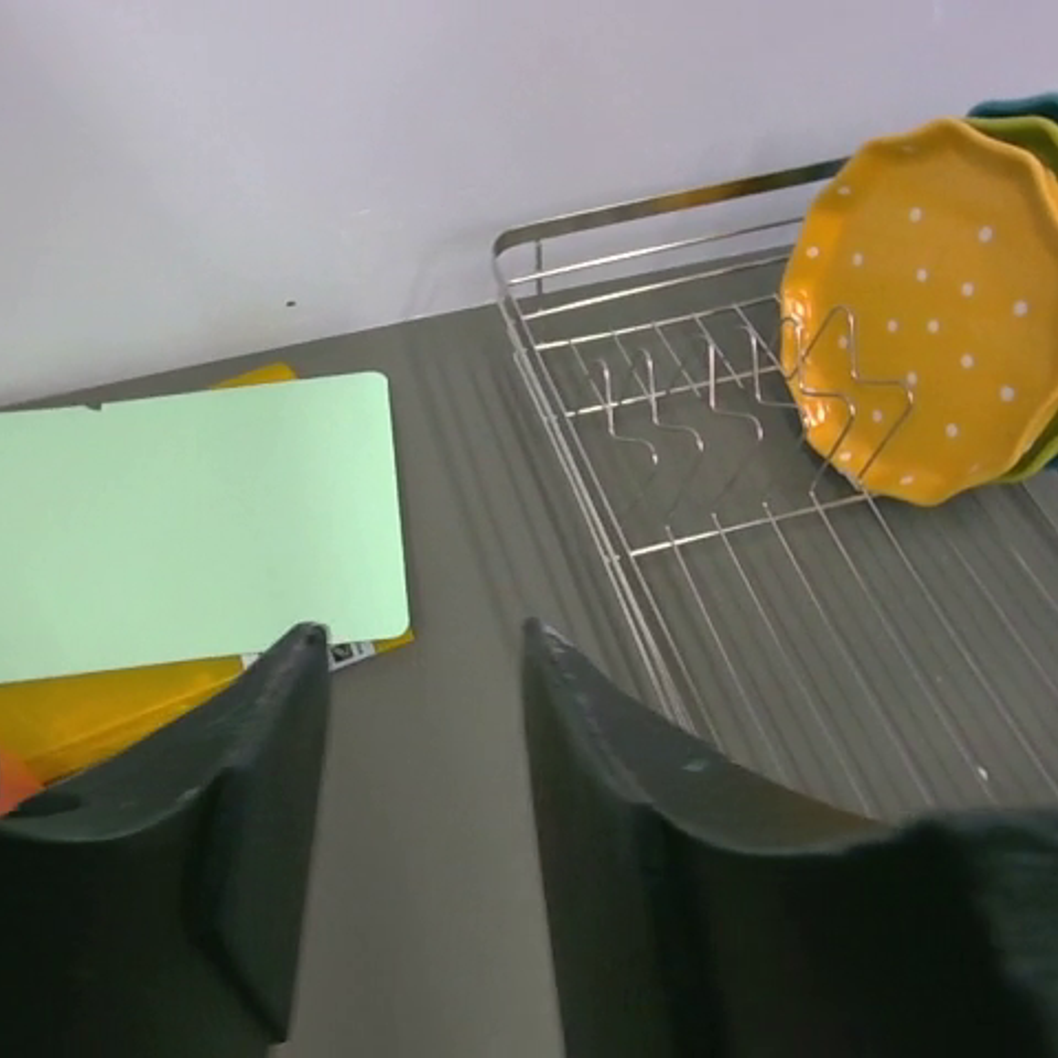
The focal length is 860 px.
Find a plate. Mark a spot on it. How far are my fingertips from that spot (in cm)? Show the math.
Where the fingertips would meet: pixel (422, 641), depth ≈ 14.9 cm
Plate: pixel (937, 281), depth ≈ 44.3 cm
Ahead = object depth − fingertip depth = 44.3 − 14.9 = 29.4 cm
Right of the fingertips ≈ 27.0 cm
Down from the fingertips ≈ -14.9 cm
Straight-line distance = √(ahead² + right² + down²) = √(29.4² + 27.0² + (-14.9)²) = 42.6 cm
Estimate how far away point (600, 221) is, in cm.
52.9
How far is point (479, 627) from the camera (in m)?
0.495
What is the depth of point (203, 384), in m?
0.620
